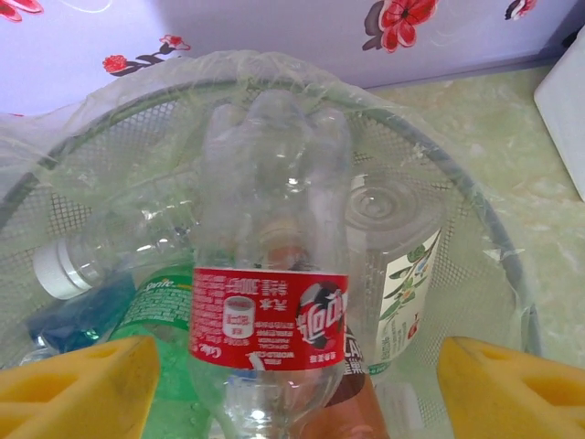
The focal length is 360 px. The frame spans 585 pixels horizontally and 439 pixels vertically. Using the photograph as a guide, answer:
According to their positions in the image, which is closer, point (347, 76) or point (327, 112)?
point (327, 112)

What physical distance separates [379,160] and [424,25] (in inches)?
13.52

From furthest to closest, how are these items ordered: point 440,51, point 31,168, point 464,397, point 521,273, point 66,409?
point 440,51
point 31,168
point 521,273
point 464,397
point 66,409

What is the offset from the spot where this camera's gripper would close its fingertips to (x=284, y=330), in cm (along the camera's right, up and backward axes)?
(-0.4, -0.9, -3.0)

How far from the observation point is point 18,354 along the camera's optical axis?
185mm

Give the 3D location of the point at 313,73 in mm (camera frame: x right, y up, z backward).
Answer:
(11, 77, -189)

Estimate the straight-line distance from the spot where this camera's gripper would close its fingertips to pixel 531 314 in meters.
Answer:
0.114

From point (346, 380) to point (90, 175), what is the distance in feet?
0.560

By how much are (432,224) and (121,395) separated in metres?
0.152

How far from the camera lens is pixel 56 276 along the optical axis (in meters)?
0.197

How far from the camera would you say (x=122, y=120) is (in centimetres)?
19.0

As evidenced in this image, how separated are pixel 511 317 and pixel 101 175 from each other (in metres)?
0.218

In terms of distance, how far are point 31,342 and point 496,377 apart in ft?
0.714

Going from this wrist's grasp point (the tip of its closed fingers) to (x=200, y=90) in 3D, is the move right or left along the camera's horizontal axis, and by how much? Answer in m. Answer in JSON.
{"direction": "left", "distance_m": 0.050}

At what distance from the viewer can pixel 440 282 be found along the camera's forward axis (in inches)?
7.87

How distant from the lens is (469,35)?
47.5 cm

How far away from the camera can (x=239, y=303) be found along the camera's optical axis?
127 millimetres

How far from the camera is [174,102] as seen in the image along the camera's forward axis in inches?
7.61

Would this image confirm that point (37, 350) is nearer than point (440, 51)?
Yes

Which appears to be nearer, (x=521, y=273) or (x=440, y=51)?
(x=521, y=273)

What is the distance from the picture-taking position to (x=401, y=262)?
0.562 feet

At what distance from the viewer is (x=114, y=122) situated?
0.188 metres

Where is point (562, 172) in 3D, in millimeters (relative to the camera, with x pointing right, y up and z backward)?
(363, 63, -478)

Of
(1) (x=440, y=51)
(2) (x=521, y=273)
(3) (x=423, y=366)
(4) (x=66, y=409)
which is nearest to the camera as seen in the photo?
(4) (x=66, y=409)

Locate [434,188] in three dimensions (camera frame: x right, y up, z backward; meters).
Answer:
(0.072, 0.015, -0.181)

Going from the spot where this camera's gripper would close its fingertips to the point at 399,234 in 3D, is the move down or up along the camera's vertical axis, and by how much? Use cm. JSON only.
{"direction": "up", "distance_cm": 2.2}

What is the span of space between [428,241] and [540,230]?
375 mm
